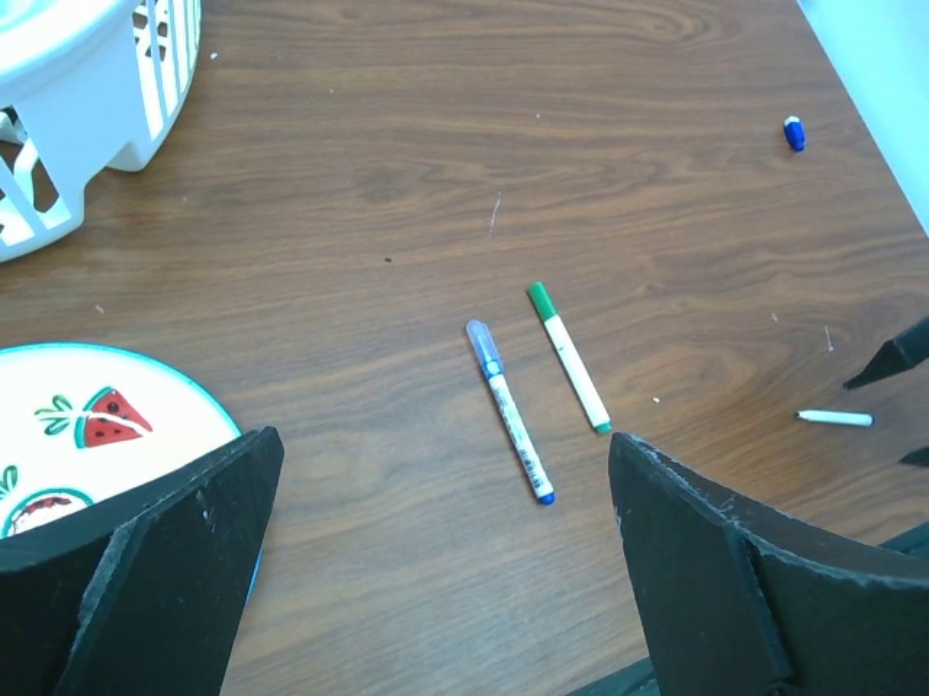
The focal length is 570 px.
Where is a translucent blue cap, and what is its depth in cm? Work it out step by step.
Location: (479, 332)
Endpoints: (473, 319), (495, 374)
Size in the image = √((495 - 473)² + (374 - 319)²) = 59 px
Real size ≈ 4.3 cm
Distance = focal length · real size / size in the image = 570 · 4.3 / 59 = 41.5 cm
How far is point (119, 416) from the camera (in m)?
0.31
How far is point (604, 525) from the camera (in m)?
0.39
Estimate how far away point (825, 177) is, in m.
0.61
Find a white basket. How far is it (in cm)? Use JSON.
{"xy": [89, 100], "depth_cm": 27.4}
